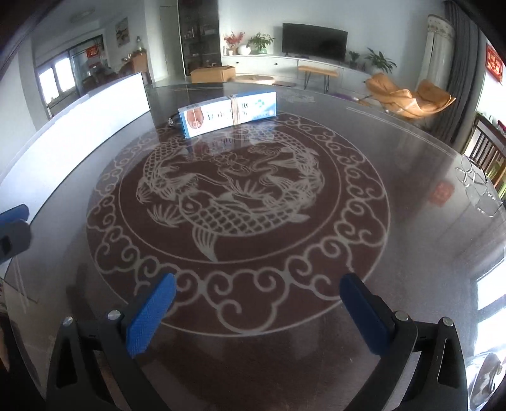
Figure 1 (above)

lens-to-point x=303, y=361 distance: 9 cm.
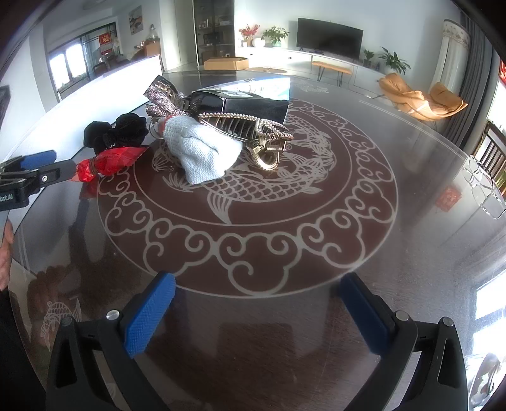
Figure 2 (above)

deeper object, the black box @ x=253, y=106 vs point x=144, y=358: The black box @ x=253, y=106.
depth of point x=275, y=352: 9 cm.
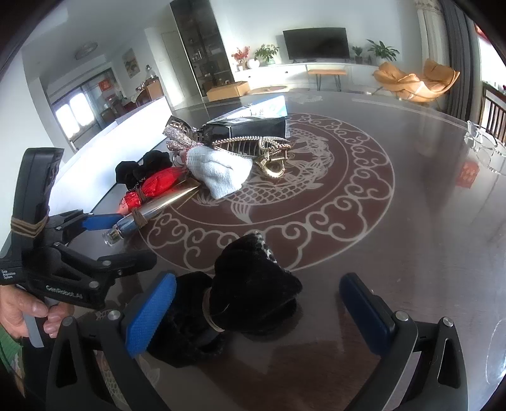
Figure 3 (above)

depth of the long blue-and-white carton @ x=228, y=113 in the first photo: 24 cm.
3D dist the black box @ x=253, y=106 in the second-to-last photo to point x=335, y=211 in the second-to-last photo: 13 cm.
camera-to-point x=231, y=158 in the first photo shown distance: 21 cm.
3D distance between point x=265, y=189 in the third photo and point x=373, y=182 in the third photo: 12 cm.
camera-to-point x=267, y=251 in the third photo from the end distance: 14 cm.
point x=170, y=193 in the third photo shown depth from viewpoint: 22 cm.
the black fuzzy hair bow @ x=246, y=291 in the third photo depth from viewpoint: 9 cm.
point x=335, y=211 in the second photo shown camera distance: 15 cm.
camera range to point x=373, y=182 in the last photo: 17 cm.
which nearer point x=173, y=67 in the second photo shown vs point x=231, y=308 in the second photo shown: Point x=231, y=308 in the second photo shown.
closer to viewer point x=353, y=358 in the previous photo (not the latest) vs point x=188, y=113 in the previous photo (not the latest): Point x=353, y=358 in the previous photo (not the latest).
